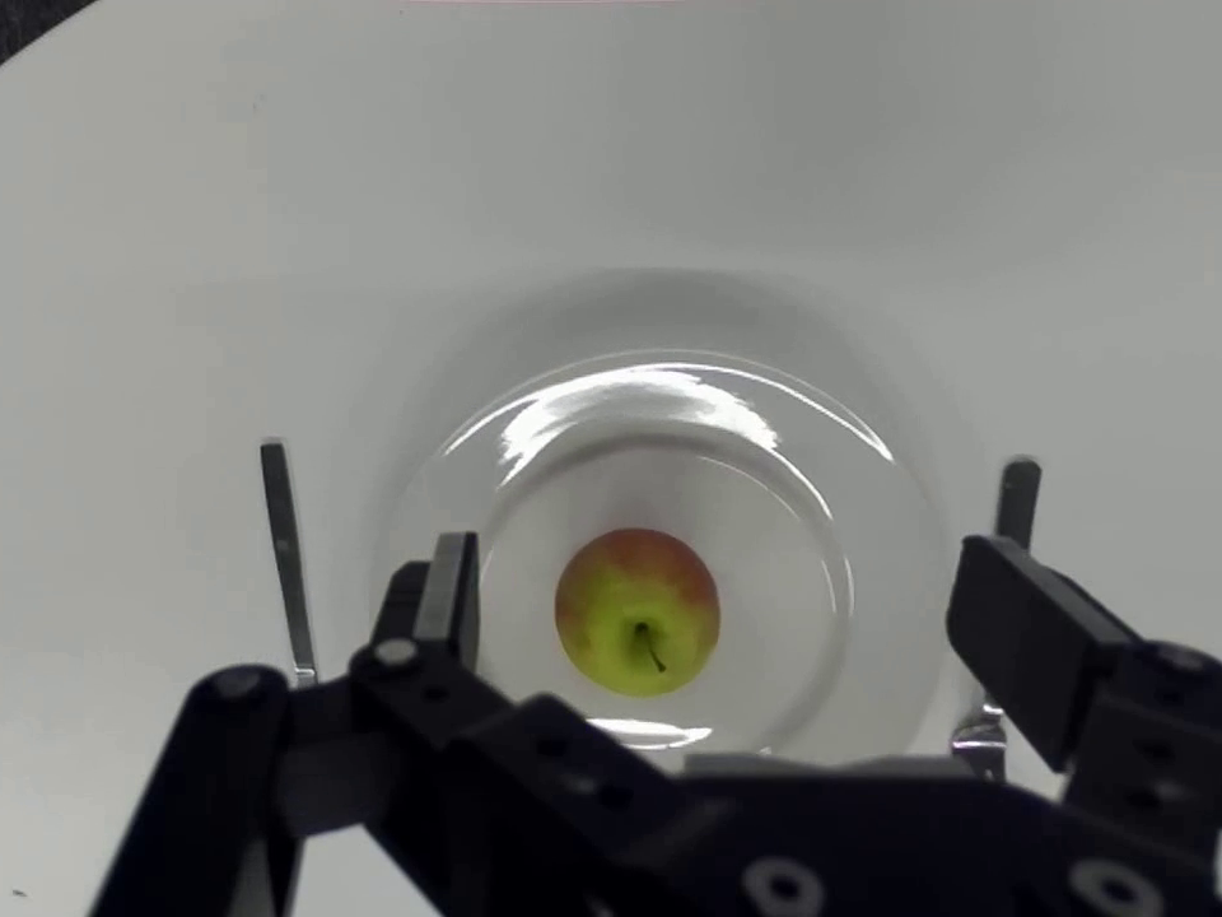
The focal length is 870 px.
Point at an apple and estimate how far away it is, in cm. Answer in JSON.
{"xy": [637, 611], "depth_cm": 33.3}
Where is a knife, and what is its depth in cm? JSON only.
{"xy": [285, 549], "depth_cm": 40.6}
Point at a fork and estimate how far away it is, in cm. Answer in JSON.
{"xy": [1017, 501], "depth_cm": 38.9}
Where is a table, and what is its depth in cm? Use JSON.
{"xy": [57, 510], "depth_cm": 40.8}
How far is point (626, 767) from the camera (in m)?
0.086
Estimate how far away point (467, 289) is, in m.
0.377
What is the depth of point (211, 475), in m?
0.401
